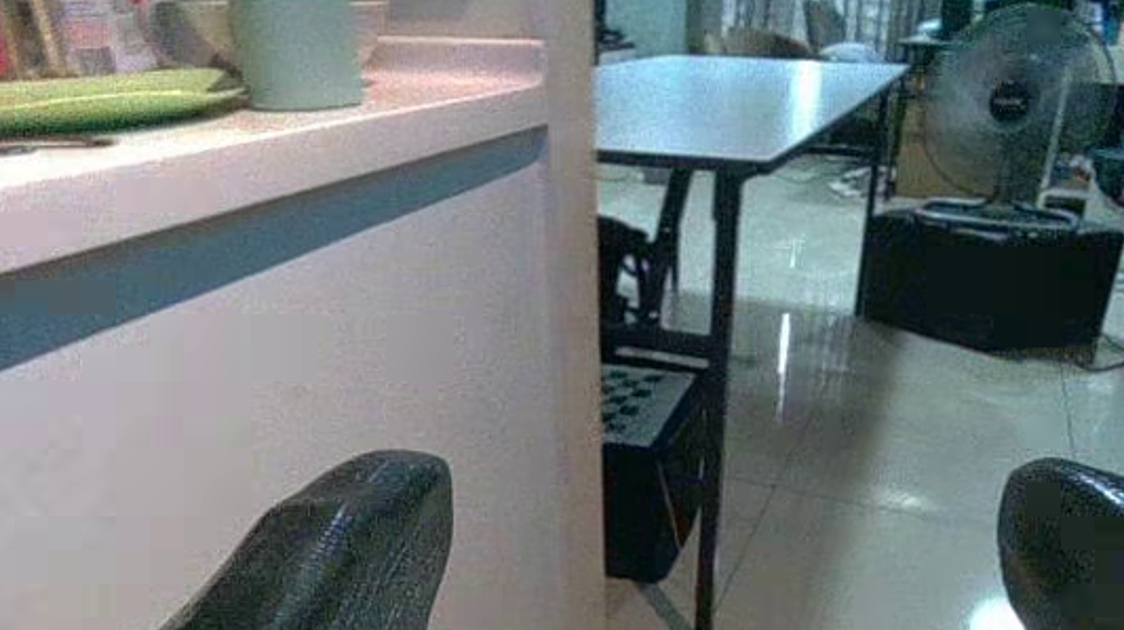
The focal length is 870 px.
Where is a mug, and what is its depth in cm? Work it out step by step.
Position in the image: (294, 43)
Edge pixels: (233, 49), (356, 35)
Apparent span = √((356 − 233)² + (49 − 35)²) = 124 px
Actual span ≈ 7.8 cm
Distance from the camera = focal length × actual span ÷ apparent span = 870 × 7.8 ÷ 124 = 54.7 cm
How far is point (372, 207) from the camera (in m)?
0.58
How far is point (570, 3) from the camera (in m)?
0.77
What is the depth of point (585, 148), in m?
0.84
